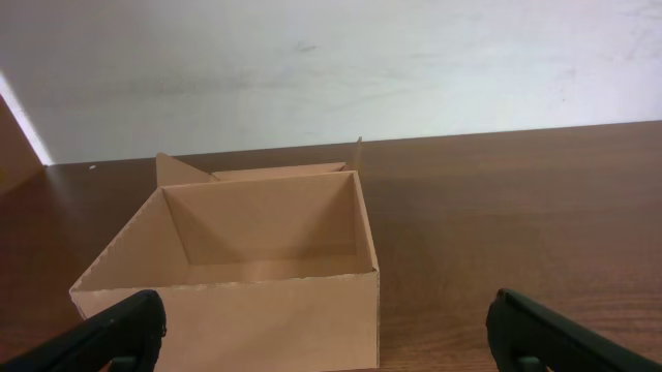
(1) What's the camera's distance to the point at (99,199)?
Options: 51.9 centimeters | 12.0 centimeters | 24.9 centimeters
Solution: 51.9 centimeters
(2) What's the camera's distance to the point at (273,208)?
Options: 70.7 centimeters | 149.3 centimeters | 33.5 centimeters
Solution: 33.5 centimeters
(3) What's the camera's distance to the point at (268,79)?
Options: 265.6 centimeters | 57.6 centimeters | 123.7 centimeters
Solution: 57.6 centimeters
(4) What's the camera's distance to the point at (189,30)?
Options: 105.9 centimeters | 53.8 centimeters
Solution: 53.8 centimeters
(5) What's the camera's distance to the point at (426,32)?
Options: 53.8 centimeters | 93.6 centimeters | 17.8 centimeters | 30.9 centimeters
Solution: 53.8 centimeters
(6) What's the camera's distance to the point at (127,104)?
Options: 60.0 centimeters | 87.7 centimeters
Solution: 60.0 centimeters
